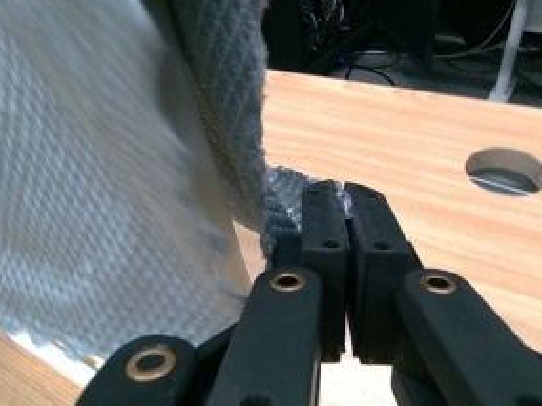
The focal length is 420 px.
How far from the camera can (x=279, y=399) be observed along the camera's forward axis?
0.048 metres

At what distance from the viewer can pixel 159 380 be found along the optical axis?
0.055m

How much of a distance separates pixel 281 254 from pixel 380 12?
1.833m

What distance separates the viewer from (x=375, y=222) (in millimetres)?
87

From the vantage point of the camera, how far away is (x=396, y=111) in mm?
323

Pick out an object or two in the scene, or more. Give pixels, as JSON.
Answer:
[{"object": "cloth", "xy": [44, 147]}]

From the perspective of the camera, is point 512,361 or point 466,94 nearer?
point 512,361

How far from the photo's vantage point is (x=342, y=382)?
0.579 ft

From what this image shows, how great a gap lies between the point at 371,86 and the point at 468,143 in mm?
110

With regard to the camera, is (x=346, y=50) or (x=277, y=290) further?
(x=346, y=50)

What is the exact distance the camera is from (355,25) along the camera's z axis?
5.609 ft

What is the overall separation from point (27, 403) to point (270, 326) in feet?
0.620

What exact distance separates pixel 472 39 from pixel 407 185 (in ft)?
5.437

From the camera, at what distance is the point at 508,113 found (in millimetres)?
297

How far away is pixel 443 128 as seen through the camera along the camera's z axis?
0.973 ft

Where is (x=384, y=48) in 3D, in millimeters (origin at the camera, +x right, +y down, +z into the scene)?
(501, -681, 1790)

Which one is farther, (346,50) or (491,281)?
(346,50)

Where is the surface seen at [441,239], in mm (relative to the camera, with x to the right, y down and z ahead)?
(95, 20, 224)
